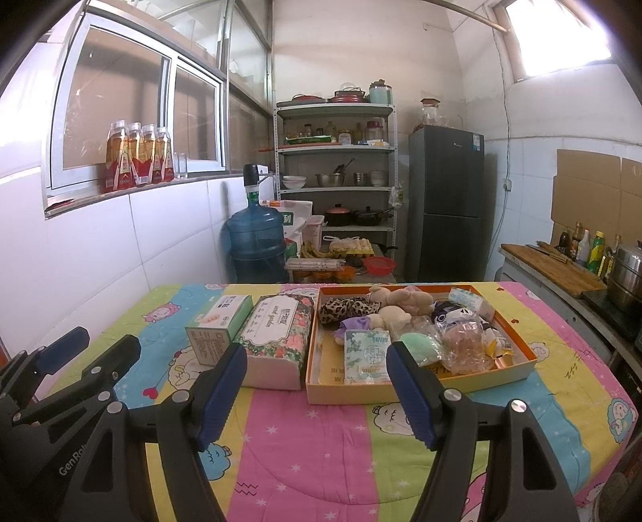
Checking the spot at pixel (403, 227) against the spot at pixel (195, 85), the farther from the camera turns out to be the spot at pixel (403, 227).
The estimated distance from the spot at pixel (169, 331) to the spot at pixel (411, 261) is 2.06 metres.
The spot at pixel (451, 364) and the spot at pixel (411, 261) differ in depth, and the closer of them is the spot at pixel (451, 364).
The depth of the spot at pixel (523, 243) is 1.35 metres.
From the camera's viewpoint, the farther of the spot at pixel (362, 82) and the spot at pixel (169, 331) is the spot at pixel (362, 82).
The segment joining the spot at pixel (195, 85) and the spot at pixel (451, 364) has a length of 1.35 metres.
